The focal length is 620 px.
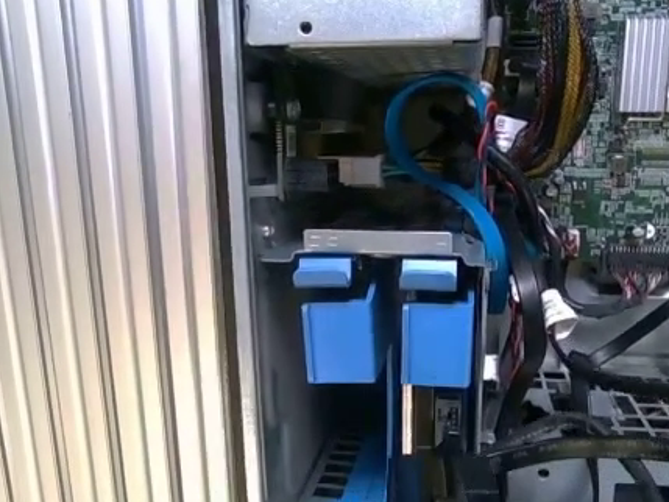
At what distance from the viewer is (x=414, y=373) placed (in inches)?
7.29

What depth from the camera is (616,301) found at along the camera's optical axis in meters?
0.29

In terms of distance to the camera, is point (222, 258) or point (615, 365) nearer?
point (222, 258)

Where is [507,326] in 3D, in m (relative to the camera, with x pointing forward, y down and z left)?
(0.234, 0.029, -0.067)

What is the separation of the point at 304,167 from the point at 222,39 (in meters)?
0.05

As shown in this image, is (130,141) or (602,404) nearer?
(602,404)

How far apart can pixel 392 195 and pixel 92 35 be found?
20.9 centimetres

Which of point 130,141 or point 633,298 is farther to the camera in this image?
point 130,141

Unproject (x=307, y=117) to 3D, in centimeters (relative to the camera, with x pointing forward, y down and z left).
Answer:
(20.9, -4.4, 0.8)

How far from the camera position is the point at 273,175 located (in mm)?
204

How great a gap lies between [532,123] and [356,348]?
0.393ft

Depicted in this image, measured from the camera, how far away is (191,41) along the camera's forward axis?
13.52 inches

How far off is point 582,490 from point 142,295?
0.860 feet

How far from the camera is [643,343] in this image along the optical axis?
1.017ft

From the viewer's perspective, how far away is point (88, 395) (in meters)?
0.39

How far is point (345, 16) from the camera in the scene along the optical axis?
0.16 m

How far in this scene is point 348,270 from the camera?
0.600ft
